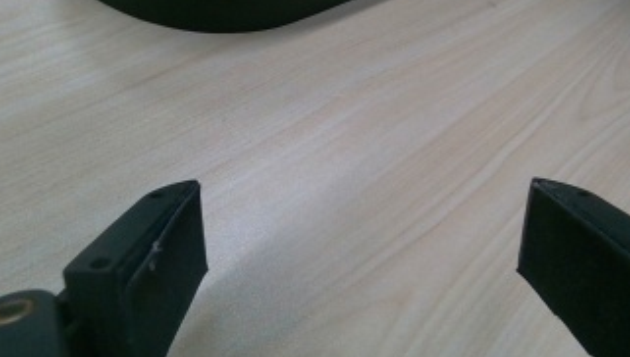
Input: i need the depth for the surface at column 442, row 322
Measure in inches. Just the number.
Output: 5.7
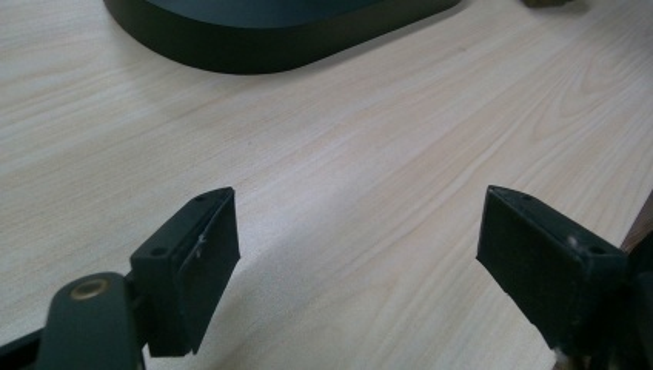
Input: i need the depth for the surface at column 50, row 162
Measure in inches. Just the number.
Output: 5.3
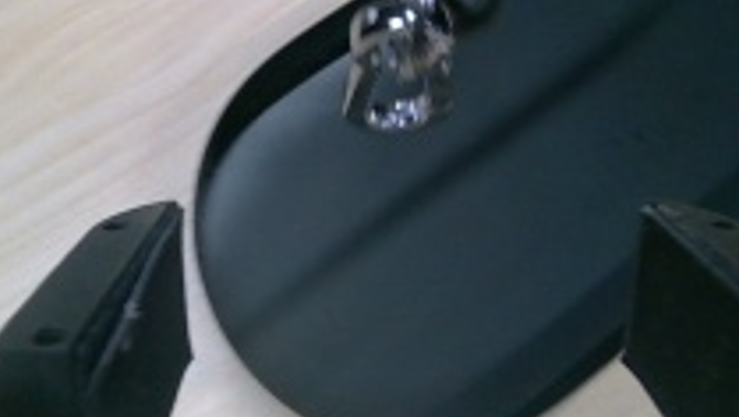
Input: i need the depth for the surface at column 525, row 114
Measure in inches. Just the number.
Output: 12.1
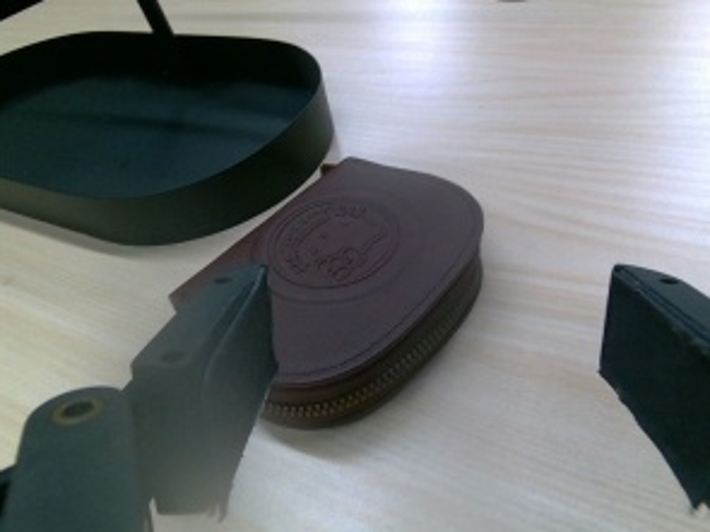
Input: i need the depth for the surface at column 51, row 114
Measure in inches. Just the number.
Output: 15.0
